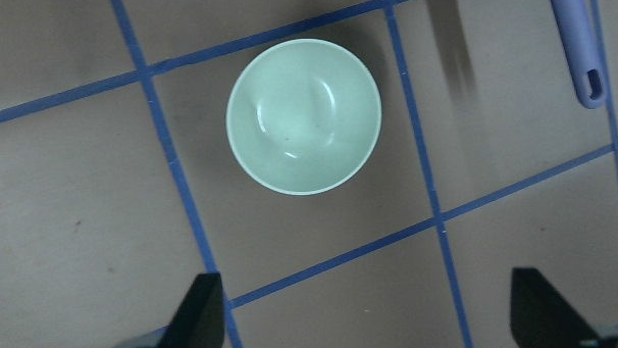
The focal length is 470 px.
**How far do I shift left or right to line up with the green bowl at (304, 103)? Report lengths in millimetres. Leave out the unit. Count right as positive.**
-36

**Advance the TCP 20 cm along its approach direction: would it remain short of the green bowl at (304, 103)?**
yes

